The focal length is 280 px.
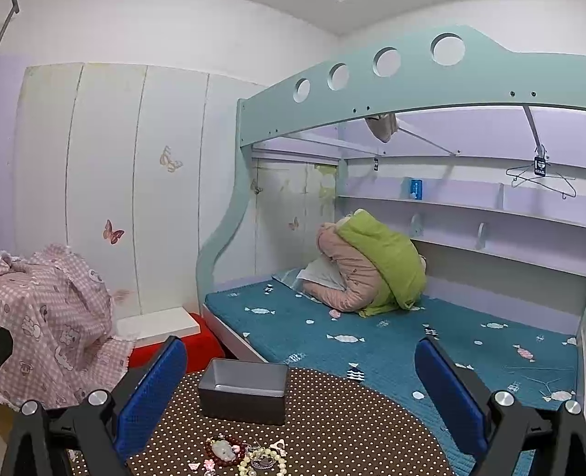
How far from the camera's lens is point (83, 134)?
1.137 metres

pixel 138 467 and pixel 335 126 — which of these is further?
pixel 335 126

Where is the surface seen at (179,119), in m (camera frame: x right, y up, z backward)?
(-0.657, 0.697, -1.466)

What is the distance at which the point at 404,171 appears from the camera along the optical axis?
182.8cm

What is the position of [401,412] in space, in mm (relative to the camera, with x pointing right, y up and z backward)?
(193, -306, -408)

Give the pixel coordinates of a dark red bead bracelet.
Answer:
[223, 452]

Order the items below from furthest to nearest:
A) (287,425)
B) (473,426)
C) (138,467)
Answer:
1. (287,425)
2. (138,467)
3. (473,426)

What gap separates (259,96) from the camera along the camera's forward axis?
1.466 m

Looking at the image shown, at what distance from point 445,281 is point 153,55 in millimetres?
2288

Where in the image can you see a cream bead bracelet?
(263, 467)

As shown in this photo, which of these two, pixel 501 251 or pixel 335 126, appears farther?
pixel 335 126

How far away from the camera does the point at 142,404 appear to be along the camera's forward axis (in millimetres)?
70

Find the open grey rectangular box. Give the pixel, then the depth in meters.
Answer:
[243, 394], 0.384 meters

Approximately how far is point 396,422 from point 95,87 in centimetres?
186.0

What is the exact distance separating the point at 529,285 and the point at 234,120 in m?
2.023

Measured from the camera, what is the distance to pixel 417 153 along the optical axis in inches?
67.47

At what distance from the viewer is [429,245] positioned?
1696 mm

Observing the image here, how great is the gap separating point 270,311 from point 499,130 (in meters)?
1.693

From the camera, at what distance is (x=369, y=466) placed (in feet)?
0.976

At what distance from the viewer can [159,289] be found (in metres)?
1.530
